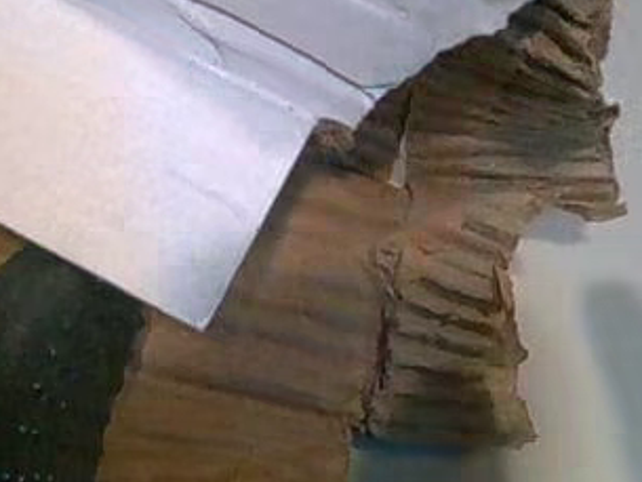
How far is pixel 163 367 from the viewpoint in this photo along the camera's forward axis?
9.9cm

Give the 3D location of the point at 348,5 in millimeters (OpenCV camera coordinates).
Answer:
(3, -24, 86)

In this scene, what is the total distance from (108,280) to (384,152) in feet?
0.176

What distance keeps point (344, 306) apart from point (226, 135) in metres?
0.032

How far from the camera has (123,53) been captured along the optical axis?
87 millimetres

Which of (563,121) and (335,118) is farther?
(563,121)

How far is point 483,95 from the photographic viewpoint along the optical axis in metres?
0.125

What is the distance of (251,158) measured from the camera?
0.088 metres

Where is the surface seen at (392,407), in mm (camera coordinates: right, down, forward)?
(9, 21, 106)

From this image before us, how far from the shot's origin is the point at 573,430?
0.128m

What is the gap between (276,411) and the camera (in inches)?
3.92

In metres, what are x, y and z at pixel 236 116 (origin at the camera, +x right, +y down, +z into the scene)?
(-0.009, -0.013, 0.087)

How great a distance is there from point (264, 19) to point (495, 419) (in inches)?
2.41

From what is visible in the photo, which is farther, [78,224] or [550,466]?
[550,466]

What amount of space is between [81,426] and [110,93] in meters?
0.033

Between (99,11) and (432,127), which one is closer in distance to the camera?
(99,11)

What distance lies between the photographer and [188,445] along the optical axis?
0.095 metres

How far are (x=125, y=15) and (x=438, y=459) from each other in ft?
0.234

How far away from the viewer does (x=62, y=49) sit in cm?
8.6

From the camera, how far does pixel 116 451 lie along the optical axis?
0.312 feet

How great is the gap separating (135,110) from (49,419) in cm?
3.1
